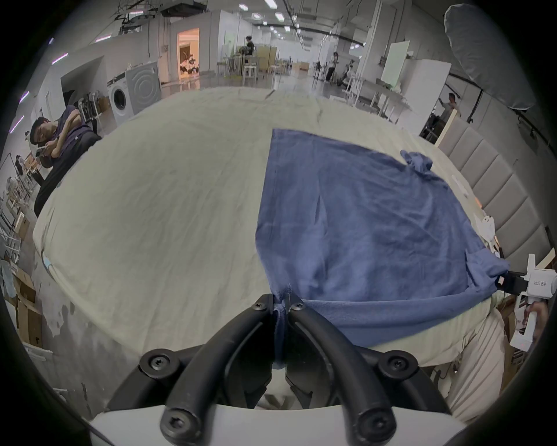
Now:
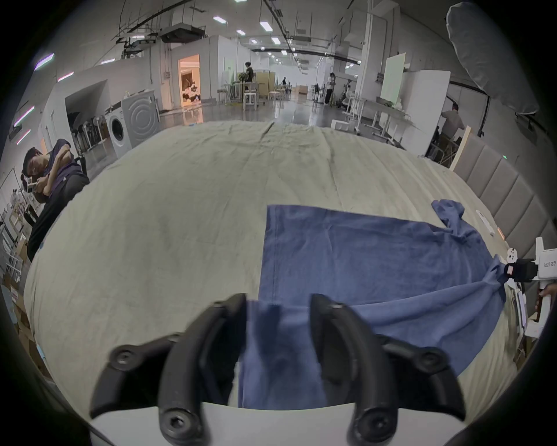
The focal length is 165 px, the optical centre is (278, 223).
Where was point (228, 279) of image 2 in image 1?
[248, 155]
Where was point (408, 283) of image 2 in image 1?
[368, 176]
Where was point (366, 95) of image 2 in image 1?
[367, 75]
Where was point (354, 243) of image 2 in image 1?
[328, 150]
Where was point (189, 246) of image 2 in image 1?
[221, 143]
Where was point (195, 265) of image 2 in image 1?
[226, 150]
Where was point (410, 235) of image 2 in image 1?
[372, 157]
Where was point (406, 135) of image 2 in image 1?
[402, 117]
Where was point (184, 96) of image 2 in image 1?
[182, 68]
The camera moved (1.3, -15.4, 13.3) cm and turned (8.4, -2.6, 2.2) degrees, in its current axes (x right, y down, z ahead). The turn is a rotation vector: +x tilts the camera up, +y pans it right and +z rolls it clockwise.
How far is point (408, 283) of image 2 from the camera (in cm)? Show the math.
Match in image 1: (368, 176)
Lens distortion: too large to triangulate
Estimated depth ≈ 18.8 cm
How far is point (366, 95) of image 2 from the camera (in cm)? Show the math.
Match in image 1: (367, 75)
Lens distortion: too large to triangulate
Estimated depth ≈ 364.2 cm
